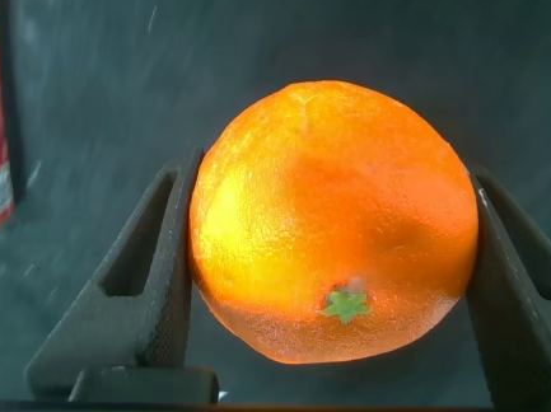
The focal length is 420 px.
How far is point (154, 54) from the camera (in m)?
0.155
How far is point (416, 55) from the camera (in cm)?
16.5
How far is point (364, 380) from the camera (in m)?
0.236
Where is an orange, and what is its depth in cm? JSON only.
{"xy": [336, 226], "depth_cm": 8.2}
